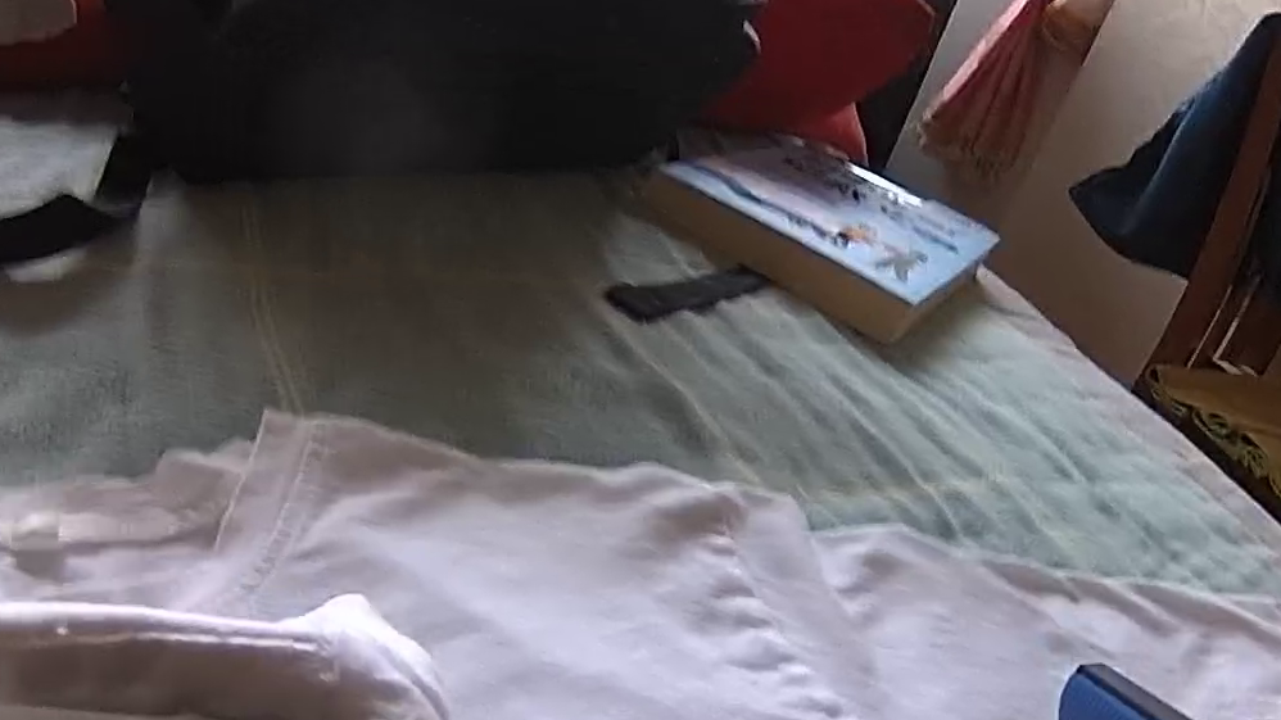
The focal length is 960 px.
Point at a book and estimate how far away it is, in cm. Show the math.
Pixel: (872, 253)
Opposite edges: (679, 157), (951, 293)
Size in pixels = √((951 − 679)² + (293 − 157)²) = 304 px
True size ≈ 19.8 cm
Distance = focal length × true size / size in pixels = 960 × 19.8 / 304 = 62.5 cm
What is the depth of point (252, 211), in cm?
38.4
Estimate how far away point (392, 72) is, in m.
0.385
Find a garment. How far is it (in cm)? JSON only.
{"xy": [1149, 207], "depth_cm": 109.6}
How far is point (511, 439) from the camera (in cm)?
31.6
